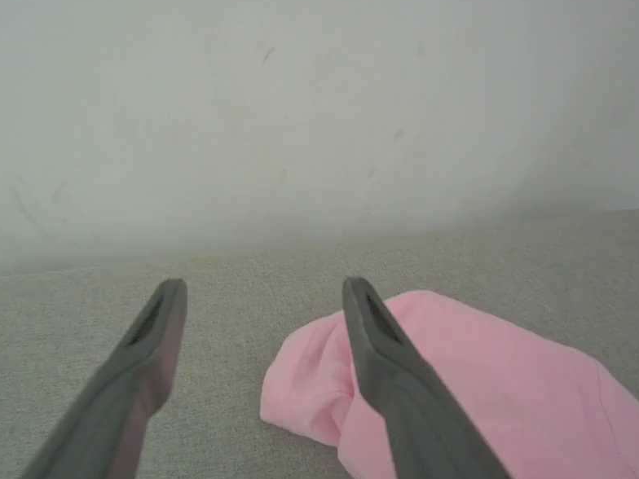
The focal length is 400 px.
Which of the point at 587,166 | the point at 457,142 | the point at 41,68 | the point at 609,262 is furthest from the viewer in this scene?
the point at 587,166

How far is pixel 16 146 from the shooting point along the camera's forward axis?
1.089ft

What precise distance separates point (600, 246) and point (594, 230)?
36 mm

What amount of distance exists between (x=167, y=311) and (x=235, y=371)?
0.594 feet

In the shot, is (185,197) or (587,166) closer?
(185,197)

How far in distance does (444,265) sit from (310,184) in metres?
0.17

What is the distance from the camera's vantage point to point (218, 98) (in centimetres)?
35.9

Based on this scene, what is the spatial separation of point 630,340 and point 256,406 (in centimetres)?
29.5

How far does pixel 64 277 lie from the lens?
0.30m

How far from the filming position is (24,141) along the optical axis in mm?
331

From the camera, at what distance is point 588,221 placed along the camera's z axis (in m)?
0.48

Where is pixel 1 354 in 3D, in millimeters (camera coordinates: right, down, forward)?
(-205, 75, 238)

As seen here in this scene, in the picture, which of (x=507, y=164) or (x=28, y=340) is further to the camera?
(x=507, y=164)

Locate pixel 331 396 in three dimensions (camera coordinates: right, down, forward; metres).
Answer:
(0.006, 0.084, 0.218)

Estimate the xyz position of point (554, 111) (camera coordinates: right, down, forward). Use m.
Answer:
(0.279, -0.153, 0.495)

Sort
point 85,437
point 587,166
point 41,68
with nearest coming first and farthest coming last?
point 85,437, point 41,68, point 587,166

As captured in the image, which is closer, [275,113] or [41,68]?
[41,68]

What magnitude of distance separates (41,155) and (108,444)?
0.38m

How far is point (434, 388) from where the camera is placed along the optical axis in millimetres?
73

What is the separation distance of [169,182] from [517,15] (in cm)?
37.7

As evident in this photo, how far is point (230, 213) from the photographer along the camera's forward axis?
1.507ft

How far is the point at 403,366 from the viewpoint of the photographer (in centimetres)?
7.7

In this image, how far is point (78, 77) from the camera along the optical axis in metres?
0.31
